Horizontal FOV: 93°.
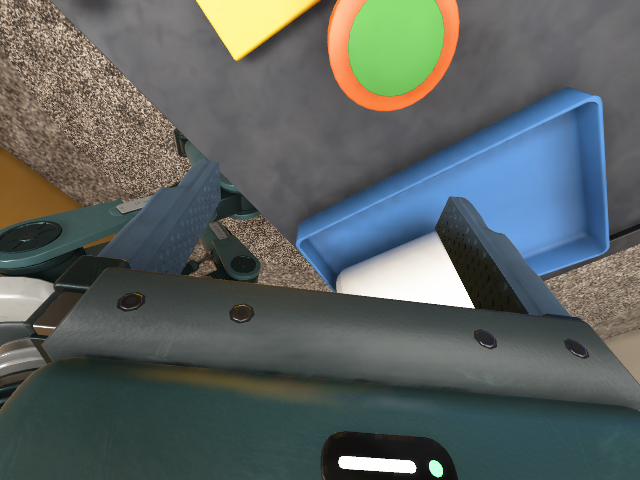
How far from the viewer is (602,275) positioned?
1.48 meters

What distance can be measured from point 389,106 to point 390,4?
68mm

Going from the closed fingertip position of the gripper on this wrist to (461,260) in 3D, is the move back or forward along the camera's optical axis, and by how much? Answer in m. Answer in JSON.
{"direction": "back", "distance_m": 0.019}

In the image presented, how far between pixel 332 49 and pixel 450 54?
89mm

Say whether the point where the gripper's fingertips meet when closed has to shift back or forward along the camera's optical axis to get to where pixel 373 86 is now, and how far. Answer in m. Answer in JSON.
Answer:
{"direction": "forward", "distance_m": 0.082}

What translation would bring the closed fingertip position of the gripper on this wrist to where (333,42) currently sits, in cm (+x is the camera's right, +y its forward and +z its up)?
(0.3, 7.5, 12.5)

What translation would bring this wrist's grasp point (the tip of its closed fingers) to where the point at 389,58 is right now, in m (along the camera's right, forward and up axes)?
(0.043, 0.069, 0.110)

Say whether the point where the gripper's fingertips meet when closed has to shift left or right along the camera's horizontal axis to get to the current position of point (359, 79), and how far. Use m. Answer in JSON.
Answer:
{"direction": "right", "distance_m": 0.023}

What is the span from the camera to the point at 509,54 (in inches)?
11.74

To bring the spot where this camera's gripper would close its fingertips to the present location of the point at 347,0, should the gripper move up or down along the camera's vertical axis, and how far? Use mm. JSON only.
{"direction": "up", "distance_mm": 144}

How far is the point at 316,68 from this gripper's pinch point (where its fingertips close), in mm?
218

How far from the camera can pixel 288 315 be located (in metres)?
0.06

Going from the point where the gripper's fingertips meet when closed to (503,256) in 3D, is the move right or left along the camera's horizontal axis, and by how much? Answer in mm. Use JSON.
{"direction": "right", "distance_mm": 61}

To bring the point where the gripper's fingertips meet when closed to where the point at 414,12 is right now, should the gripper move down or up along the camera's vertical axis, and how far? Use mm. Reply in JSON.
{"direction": "up", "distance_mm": 131}

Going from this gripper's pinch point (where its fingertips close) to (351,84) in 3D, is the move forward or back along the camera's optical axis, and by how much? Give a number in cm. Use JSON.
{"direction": "forward", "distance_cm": 9.0}

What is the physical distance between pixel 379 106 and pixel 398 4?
0.07 meters

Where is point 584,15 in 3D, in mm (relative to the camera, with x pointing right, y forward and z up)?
(242, 279, 205)

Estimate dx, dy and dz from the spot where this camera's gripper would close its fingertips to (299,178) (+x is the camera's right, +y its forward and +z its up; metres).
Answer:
(-0.033, 0.229, 0.055)

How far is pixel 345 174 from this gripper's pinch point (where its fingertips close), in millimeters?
234

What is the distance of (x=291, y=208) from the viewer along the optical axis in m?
0.41
